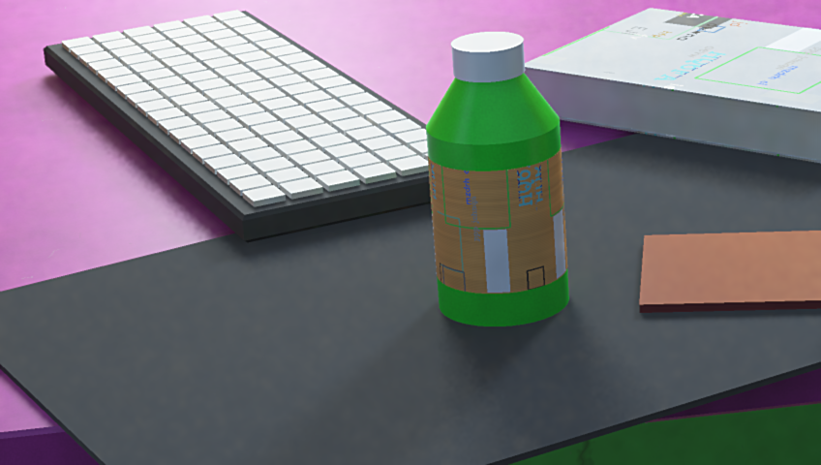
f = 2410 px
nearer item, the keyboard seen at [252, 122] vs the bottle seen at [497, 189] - the bottle
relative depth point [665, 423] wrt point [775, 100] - 95.7 cm
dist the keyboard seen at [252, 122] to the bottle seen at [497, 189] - 28.8 cm
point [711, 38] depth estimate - 130.3 cm
